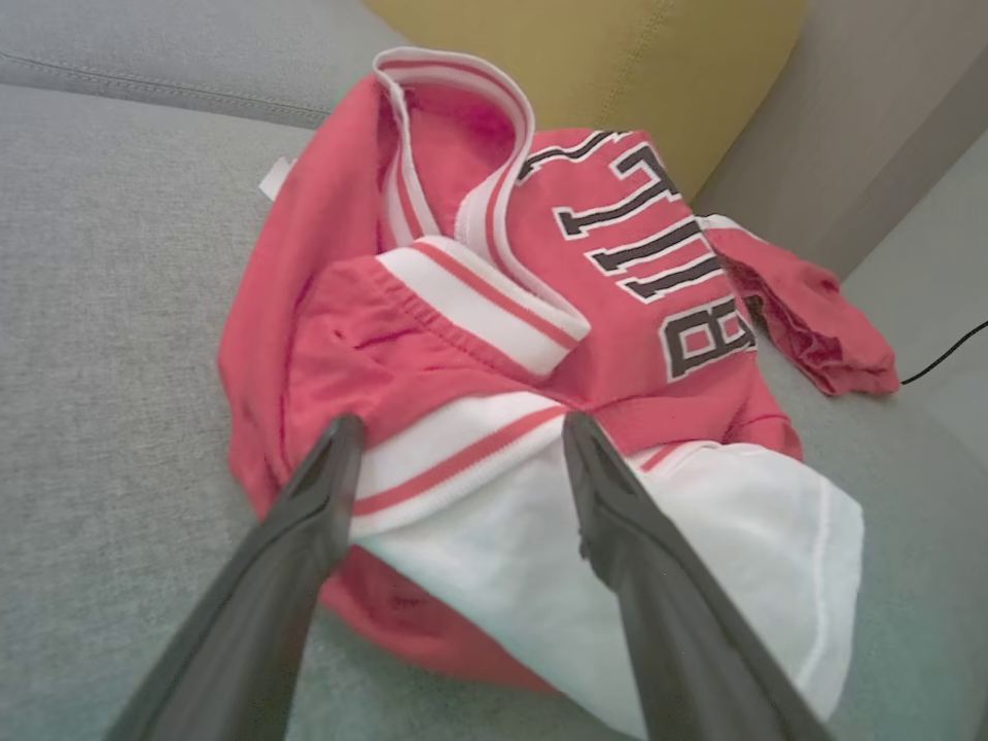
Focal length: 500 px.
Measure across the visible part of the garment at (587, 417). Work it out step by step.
Actual span ≈ 19.5 cm
Endpoints: (244, 280), (862, 527)
Apparent span = √((862 − 244)² + (527 − 280)²) = 666 px
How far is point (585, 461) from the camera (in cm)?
9.2
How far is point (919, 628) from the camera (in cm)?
22.2
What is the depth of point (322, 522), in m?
0.078
